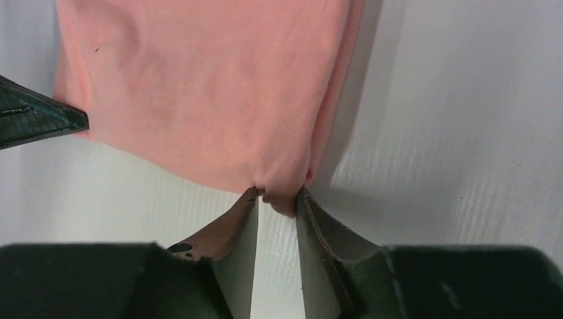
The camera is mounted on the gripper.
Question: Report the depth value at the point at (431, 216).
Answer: 4.9 inches.

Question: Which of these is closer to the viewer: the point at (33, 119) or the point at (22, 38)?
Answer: The point at (33, 119).

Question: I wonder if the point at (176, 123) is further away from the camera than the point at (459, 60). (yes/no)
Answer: Yes.

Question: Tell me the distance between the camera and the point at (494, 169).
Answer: 4.4 inches.

